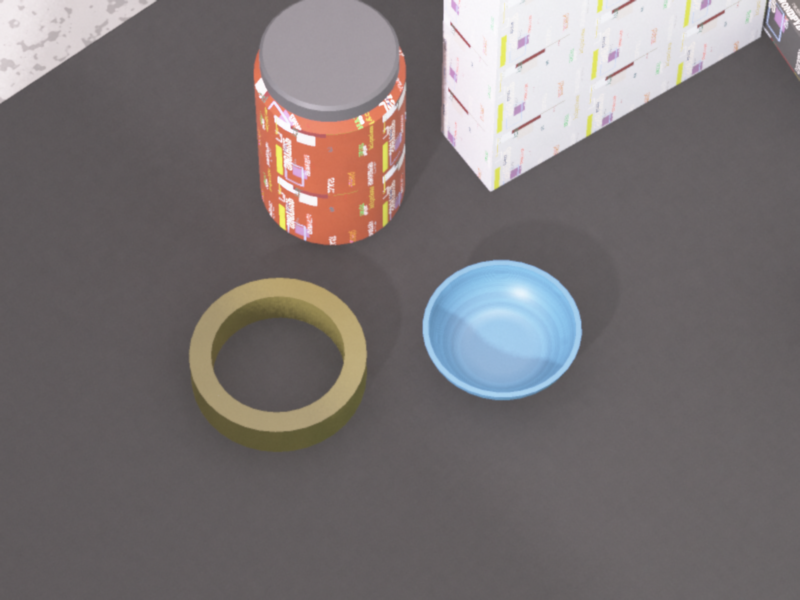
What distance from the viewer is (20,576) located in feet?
6.271

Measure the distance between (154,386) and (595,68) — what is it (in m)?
0.315

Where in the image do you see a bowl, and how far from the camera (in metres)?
(502, 329), 1.989 metres

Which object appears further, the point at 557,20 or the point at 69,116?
the point at 69,116

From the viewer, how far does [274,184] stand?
6.523ft

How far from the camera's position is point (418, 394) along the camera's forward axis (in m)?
1.971

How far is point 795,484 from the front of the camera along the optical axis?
1.942m

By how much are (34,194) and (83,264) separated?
58mm

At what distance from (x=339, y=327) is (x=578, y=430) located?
14.8 cm

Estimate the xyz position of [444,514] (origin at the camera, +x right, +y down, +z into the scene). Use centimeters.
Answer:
(2.5, 12.0, 193.2)

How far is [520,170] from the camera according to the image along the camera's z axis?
6.703 ft

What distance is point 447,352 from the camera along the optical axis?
197.6cm

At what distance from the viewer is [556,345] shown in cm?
197.8

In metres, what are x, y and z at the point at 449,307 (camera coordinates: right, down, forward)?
(0.028, 0.004, 1.985)

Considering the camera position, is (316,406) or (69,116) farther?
(69,116)

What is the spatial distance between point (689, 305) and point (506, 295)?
0.107m

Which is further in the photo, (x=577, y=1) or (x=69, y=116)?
(x=69, y=116)

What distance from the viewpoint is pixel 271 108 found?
6.309 feet
